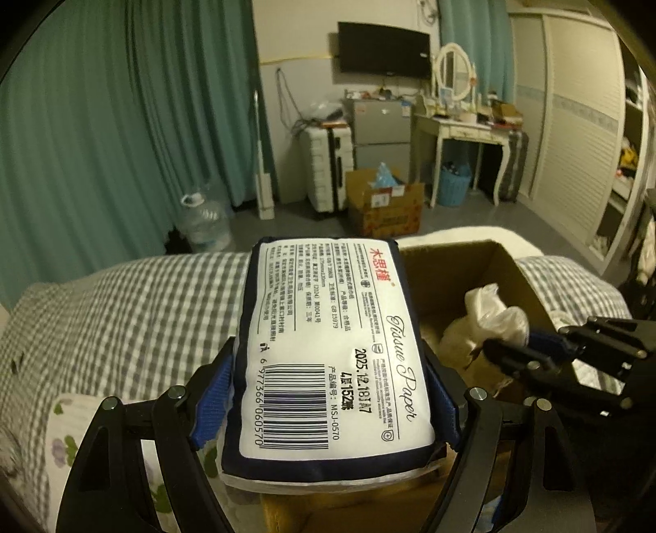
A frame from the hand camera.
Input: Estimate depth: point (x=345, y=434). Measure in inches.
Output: 2.8
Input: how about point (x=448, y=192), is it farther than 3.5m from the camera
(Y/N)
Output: N
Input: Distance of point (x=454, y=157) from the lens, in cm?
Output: 182.2
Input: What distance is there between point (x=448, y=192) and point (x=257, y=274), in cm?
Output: 196.6
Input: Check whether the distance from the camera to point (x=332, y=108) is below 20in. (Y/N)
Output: N
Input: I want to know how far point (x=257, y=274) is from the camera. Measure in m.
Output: 0.114
